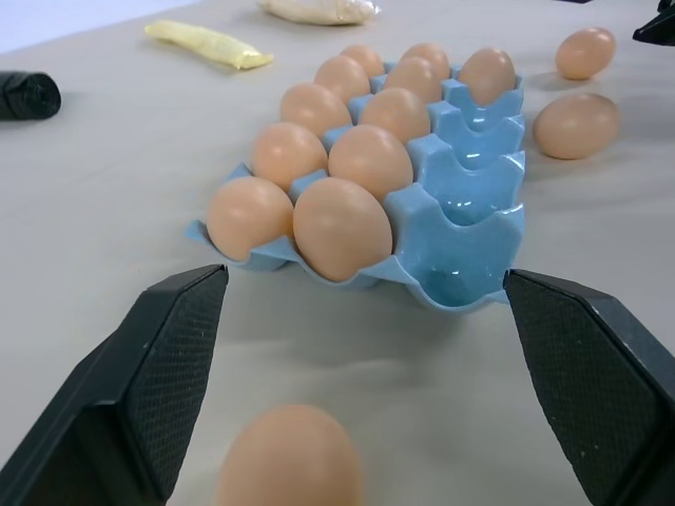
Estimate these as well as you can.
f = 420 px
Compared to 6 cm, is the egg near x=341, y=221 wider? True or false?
False

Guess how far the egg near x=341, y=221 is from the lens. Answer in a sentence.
The egg near x=341, y=221 sits 0.167 m from the camera.

